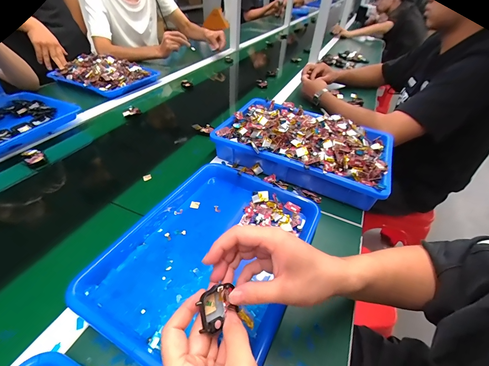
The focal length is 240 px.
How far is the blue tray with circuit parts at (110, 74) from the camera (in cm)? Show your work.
Edge pixels: (46, 74), (159, 72)
Actual span: about 40.5 cm
Apparent span = sqrt((159 - 46)^2 + (74 - 72)^2) = 113 px
Distance from the camera = focal length * actual span / apparent span = 240 * 40.5 / 113 = 86.0 cm
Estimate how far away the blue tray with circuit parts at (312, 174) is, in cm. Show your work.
Edge pixels: (217, 156), (391, 171)
Actual span: about 40.8 cm
Apparent span = sqrt((391 - 217)^2 + (171 - 156)^2) = 175 px
Distance from the camera = focal length * actual span / apparent span = 240 * 40.8 / 175 = 56.0 cm
